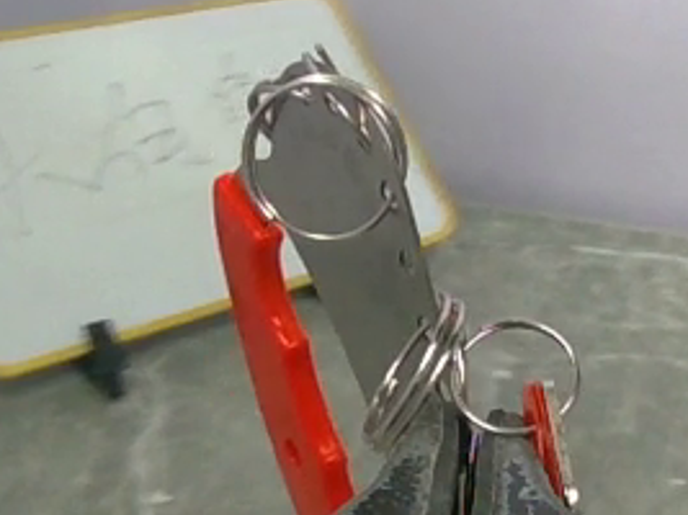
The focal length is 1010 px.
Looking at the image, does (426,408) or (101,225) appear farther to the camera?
(101,225)

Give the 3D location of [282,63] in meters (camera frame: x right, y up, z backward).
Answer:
(-0.038, 0.128, -0.691)

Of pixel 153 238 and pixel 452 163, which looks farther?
pixel 452 163

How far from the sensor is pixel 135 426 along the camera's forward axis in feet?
1.788

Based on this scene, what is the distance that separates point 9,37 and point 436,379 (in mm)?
569

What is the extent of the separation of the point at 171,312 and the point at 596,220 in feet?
1.025

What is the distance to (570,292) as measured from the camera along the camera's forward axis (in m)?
0.635

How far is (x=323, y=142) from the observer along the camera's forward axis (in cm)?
15.1

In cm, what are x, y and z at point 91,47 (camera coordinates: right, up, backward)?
(-15.1, 12.8, -66.0)

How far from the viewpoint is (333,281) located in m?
0.154

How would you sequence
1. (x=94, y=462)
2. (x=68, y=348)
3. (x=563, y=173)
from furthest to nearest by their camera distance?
(x=563, y=173) > (x=68, y=348) > (x=94, y=462)

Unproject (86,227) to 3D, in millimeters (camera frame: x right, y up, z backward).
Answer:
(-141, 16, -600)

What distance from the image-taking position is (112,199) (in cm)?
61.1

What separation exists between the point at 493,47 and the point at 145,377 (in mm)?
353

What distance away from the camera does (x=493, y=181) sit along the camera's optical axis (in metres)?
0.800

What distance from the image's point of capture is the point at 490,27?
74.3 cm

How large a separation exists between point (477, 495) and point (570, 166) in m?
0.689

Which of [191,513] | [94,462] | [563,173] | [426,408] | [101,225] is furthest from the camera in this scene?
[563,173]

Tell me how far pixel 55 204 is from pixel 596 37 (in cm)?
38.0

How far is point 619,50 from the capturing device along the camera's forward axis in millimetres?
712

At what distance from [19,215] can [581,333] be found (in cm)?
32.5

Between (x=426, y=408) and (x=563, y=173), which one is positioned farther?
(x=563, y=173)

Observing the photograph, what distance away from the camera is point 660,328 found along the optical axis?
59.4cm
